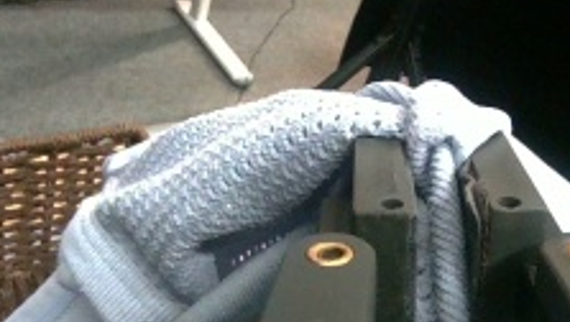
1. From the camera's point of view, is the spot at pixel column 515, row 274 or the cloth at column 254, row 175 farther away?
The cloth at column 254, row 175.
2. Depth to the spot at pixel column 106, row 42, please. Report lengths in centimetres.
181.2 centimetres.
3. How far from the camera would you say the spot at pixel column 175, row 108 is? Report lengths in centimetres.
165.1 centimetres.
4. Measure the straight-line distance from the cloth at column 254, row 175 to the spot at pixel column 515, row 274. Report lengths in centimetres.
5.0 centimetres.
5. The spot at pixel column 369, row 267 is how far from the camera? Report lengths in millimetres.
69 millimetres.
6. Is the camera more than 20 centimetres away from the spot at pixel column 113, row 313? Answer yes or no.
No.
